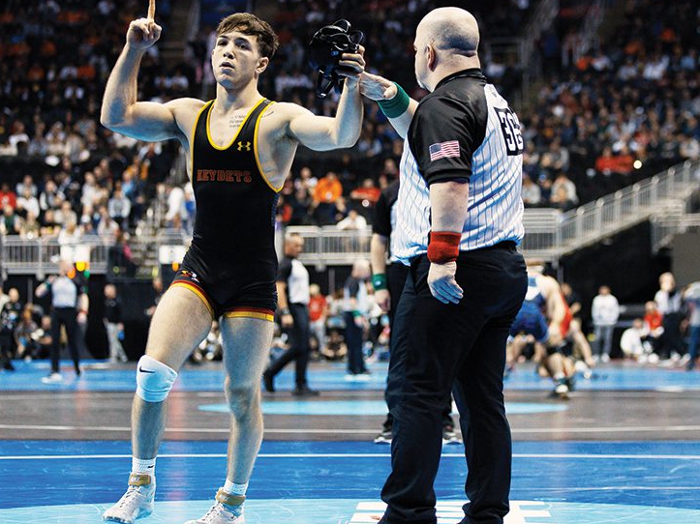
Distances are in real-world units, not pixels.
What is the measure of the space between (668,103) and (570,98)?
261 cm

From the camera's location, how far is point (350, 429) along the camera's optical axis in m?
11.2

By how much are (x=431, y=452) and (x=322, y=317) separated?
22070mm

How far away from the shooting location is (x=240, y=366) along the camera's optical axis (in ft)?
19.9

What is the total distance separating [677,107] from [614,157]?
295cm

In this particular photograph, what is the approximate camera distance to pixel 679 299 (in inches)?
1086

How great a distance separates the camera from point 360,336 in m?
19.8

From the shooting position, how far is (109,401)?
1464 cm

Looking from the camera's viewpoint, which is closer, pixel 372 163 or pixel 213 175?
pixel 213 175

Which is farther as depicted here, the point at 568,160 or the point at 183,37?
the point at 183,37

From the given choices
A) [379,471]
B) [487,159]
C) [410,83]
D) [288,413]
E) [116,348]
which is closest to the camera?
[487,159]

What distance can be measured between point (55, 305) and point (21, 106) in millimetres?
16094

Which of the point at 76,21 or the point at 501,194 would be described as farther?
the point at 76,21

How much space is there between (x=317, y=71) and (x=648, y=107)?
28.4m

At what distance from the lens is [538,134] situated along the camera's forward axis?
32188 mm

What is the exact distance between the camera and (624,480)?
786cm

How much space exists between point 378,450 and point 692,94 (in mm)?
25141

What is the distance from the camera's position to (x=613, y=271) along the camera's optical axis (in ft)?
97.4

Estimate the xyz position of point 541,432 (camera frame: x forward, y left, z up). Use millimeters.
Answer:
(11008, -1591, -1418)

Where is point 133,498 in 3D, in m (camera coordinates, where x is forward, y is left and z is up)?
(5.80, 0.95, -1.04)

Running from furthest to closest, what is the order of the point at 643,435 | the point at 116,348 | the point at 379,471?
1. the point at 116,348
2. the point at 643,435
3. the point at 379,471

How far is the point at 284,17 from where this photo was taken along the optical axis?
3953 centimetres

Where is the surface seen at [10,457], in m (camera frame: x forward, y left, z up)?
(8.86, 2.28, -1.32)
